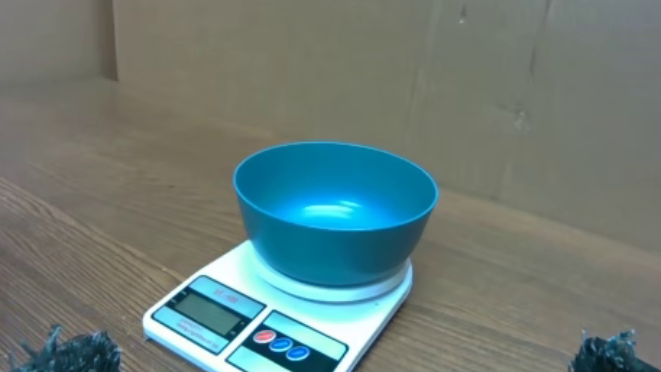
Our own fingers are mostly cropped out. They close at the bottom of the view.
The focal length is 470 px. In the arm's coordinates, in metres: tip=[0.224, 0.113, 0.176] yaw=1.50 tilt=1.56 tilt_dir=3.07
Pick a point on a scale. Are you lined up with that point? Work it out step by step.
Scale: pixel (279, 333)
Going straight down, the gripper lands: below the image
Gap right in the image ≈ -0.031 m
Gap up in the image ≈ 0.189 m
Image right, in the arm's axes = (cos(yaw), sin(yaw)) = (cos(1.50), sin(1.50)) = (0.071, 0.997)
Image up, in the arm's axes = (-sin(yaw), cos(yaw)) = (-0.997, 0.071)
Move = gap right × image right + gap up × image up = -0.031 × (0.071, 0.997) + 0.189 × (-0.997, 0.071) = (-0.191, -0.017) m
Goal = tip + move = (0.224, 0.113) + (-0.191, -0.017) = (0.033, 0.096) m
Distance to move = √((-0.191)² + (-0.017)²) = 0.192 m
Lined up (within 0.02 m)? 0.192 ≥ 0.02, so no
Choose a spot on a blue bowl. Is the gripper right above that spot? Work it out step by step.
Blue bowl: pixel (337, 197)
Going straight down, the gripper lands: below the image
Gap right in the image ≈ 0.003 m
Gap up in the image ≈ 0.347 m
Image right, in the arm's axes = (cos(yaw), sin(yaw)) = (cos(1.50), sin(1.50)) = (0.071, 0.997)
Image up, in the arm's axes = (-sin(yaw), cos(yaw)) = (-0.997, 0.071)
Move = gap right × image right + gap up × image up = 0.003 × (0.071, 0.997) + 0.347 × (-0.997, 0.071) = (-0.346, 0.028) m
Goal = tip + move = (0.224, 0.113) + (-0.346, 0.028) = (-0.122, 0.141) m
Distance to move = √((-0.346)² + 0.028²) = 0.347 m
Lined up (within 0.02 m)? 0.347 ≥ 0.02, so no
